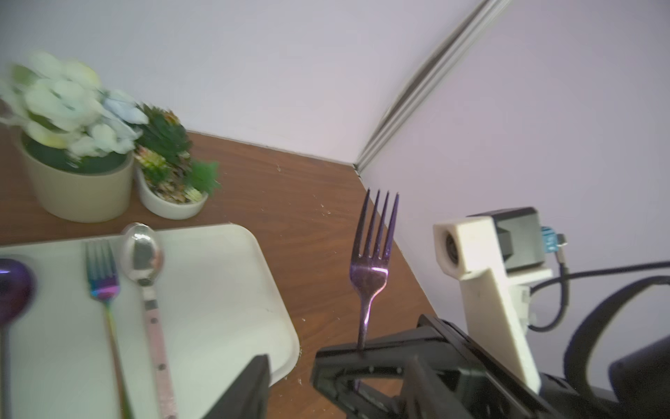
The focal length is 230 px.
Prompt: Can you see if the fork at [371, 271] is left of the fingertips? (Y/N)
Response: N

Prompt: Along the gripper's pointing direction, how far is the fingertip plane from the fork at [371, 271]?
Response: 58 mm

